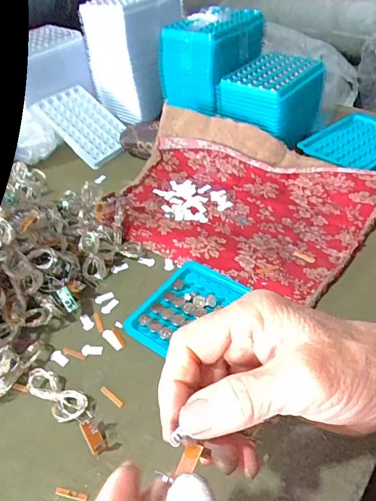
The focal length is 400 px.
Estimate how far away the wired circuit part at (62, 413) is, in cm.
29.1
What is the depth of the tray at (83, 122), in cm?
56.2
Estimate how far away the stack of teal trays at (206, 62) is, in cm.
55.0
